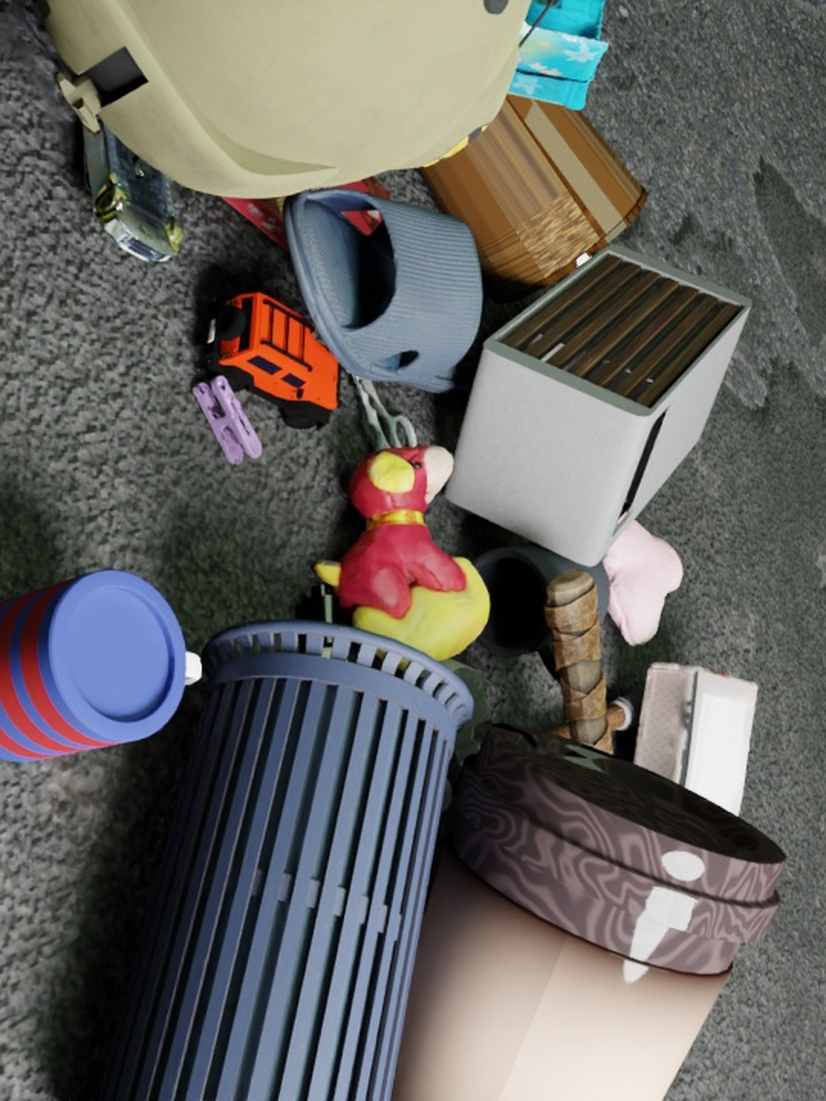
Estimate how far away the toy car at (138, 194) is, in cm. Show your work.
Edge pixels: (108, 130), (134, 257)
Physical span ≈ 6.9 cm
Span in the image = √((134 - 108)² + (257 - 130)²) = 130 px
Focal length ≈ 1400 px
Depth = focal length · physical span / span in the image = 1400 · 6.9 / 130 = 74.3 cm
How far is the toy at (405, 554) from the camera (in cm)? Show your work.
Edge pixels: (436, 446), (436, 659)
Physical span ≈ 12.8 cm
Span in the image = 659 - 446 = 213 px
Depth = focal length · physical span / span in the image = 1400 · 12.8 / 213 = 84.1 cm
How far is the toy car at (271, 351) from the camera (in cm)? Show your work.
Edge pixels: (210, 319), (338, 400)
Physical span ≈ 8.7 cm
Span in the image = √((338 - 210)² + (400 - 319)²) = 151 px
Depth = focal length · physical span / span in the image = 1400 · 8.7 / 151 = 80.7 cm
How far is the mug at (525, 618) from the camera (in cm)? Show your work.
Edge pixels: (479, 574), (606, 575)
Physical span ≈ 8.4 cm
Span in the image = √((606 - 479)² + (575 - 574)²) = 127 px
Depth = focal length · physical span / span in the image = 1400 · 8.4 / 127 = 92.6 cm
